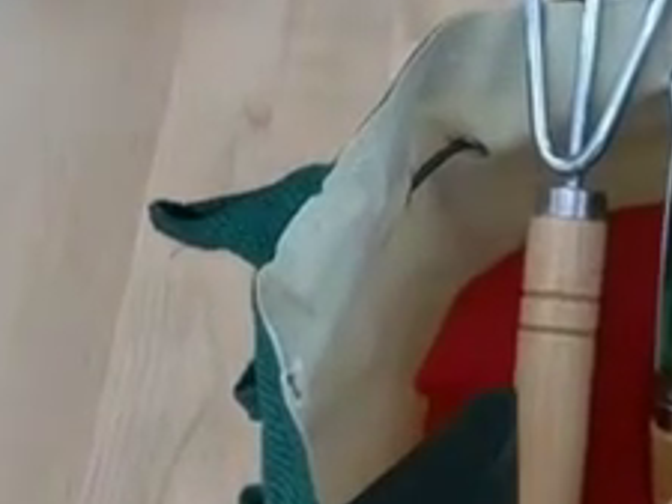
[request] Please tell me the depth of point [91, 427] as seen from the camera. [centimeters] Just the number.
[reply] 33.9
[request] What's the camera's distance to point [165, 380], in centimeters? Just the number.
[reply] 34.1
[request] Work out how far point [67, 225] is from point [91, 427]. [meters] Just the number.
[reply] 0.089
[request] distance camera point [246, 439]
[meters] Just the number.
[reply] 0.320
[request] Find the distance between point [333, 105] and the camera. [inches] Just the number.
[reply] 15.3
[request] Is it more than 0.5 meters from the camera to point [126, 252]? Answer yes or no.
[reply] No
